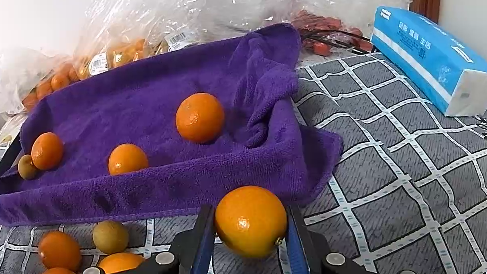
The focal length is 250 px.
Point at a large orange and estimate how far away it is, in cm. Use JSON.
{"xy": [250, 219], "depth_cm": 10.0}
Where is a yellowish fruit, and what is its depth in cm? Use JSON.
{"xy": [110, 236], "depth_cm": 13.0}
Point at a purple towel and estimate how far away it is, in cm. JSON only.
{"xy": [130, 103], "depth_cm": 27.0}
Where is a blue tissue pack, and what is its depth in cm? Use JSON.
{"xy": [453, 76], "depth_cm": 15.4}
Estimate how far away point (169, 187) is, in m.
0.142
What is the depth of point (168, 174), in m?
0.137
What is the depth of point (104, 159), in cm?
20.1
